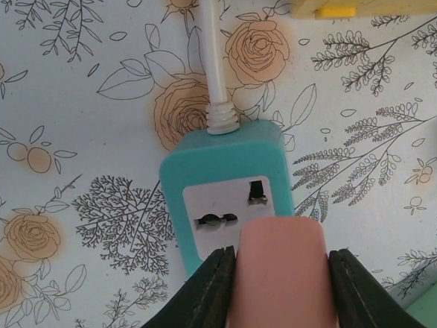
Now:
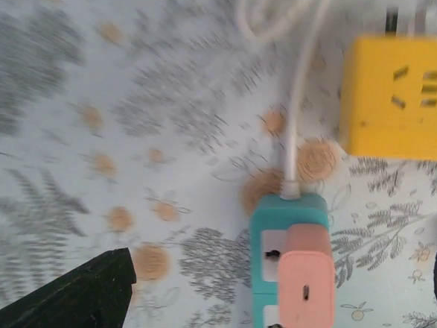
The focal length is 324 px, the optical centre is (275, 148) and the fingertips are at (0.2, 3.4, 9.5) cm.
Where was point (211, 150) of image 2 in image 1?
[86, 50]
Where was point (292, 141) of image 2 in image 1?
[210, 19]
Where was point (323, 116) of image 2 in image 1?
out of view
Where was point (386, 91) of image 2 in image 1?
out of view
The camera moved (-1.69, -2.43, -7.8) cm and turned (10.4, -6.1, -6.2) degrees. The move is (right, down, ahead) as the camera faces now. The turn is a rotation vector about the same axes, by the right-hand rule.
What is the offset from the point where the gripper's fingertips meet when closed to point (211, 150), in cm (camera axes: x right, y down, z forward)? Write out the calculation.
In image 1: (86, 50)
Lens distortion: small
Corrected for the turn = (86, 50) rotated by (-10.4, 6.1, 6.2) degrees = (143, 99)
Disparity in x = 143 - 211 = -68 px
Pixels from centre = 143 - 275 = -132 px
Depth = (focal length × move right - pixels from centre × move ahead) / disparity = (324 × (-1.69) - (-132) × (-7.8)) / (-68) = (-547.56 - 1029.6) / (-68) = -1577.16 / (-68) = 23.2 cm
Right of the camera = (x - centre x) × depth / focal length = (211 - 275) × 23.2 / 324 = -4.6 cm
Down from the camera = (y - centre y) × depth / focal length = (150 - 148) × 23.2 / 324 = 0.1 cm
Offset = (right, down, depth) - fingertips = (-4.6, 0.1, 23.2) - (0.2, 3.4, 9.5) = (-4.8, -3.3, 13.7) cm
If I closed now, would that point be between the fingertips? no
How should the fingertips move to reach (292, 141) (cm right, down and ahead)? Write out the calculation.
In image 1: (210, 19)
Lens distortion: small
Corrected for the turn = (210, 19) rotated by (-10.4, 6.1, 6.2) degrees = (258, 80)
Disparity in y = 80 - 141 = -61 px
Pixels from centre = 80 - 148 = -68 px
Depth = (focal length × move down - pixels from centre × move ahead) / disparity = (324 × (-2.43) - (-68) × (-7.8)) / (-61) = (-787.32 - 530.4) / (-61) = -1317.72 / (-61) = 21.6 cm
Right of the camera = (x - centre x) × depth / focal length = (292 - 275) × 21.6 / 324 = 1.1 cm
Down from the camera = (y - centre y) × depth / focal length = (141 - 148) × 21.6 / 324 = -0.5 cm
Offset = (right, down, depth) - fingertips = (1.1, -0.5, 21.6) - (0.2, 3.4, 9.5) = (0.9, -3.9, 12.1) cm
If I closed now, would that point be between the fingertips? no
